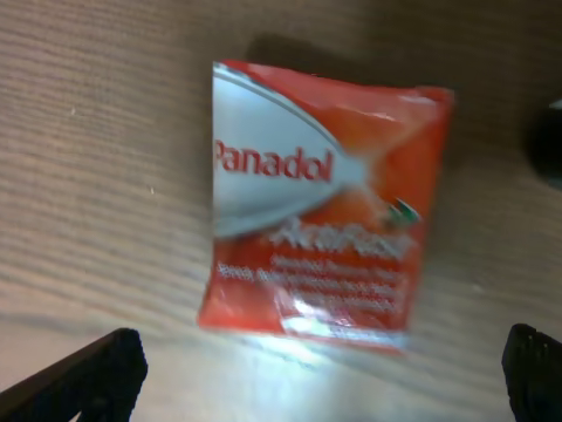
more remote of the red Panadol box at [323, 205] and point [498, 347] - point [498, 347]
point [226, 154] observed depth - 11.3cm
